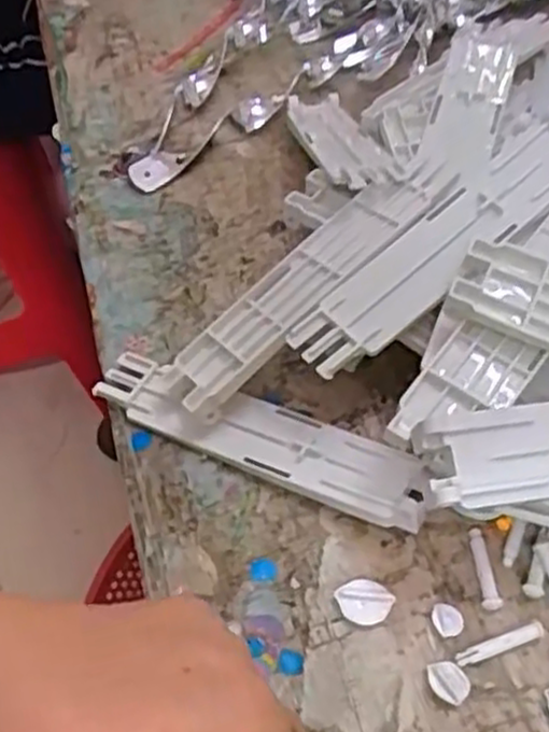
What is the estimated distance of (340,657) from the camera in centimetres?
33.6

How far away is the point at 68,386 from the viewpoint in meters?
1.370

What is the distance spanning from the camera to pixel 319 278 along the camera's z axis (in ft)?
1.368

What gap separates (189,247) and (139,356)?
0.340ft

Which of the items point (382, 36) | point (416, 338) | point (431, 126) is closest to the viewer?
point (416, 338)

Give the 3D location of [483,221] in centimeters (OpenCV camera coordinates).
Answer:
(10.3, -7.1, 40.8)

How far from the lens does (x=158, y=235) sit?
0.530 metres

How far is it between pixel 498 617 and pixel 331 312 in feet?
0.528

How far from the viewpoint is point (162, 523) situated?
0.380 metres

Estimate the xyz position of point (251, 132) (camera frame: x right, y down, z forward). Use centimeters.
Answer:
(-1.7, -16.8, 60.2)

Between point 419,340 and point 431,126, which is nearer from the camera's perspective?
point 419,340

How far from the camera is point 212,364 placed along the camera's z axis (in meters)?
0.412

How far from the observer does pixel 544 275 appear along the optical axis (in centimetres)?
37.5

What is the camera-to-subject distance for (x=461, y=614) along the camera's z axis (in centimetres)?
34.8

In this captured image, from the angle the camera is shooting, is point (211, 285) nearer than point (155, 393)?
No

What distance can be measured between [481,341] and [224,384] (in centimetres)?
12.2

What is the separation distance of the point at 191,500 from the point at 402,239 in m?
0.168

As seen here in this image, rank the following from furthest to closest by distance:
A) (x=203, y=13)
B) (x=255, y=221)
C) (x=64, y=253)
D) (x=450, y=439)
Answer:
(x=64, y=253)
(x=203, y=13)
(x=255, y=221)
(x=450, y=439)

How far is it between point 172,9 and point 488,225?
51.7cm

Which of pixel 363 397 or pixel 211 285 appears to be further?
pixel 211 285

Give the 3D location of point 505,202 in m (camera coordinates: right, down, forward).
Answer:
(0.115, -0.080, 0.413)

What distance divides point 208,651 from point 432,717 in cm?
12.5

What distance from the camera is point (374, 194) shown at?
17.26 inches
